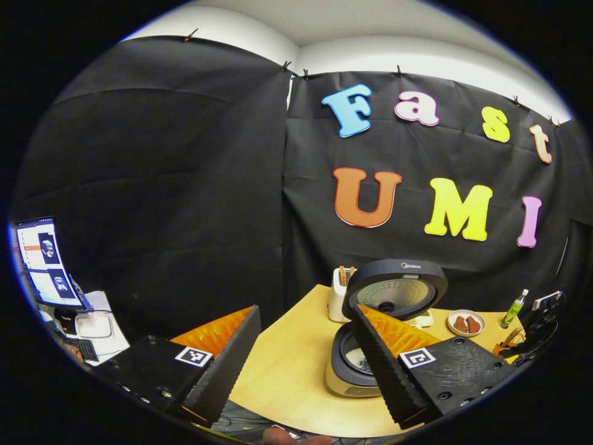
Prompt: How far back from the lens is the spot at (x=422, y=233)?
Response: 753 millimeters

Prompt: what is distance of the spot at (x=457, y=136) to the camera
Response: 599 millimeters

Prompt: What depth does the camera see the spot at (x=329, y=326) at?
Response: 594 millimeters

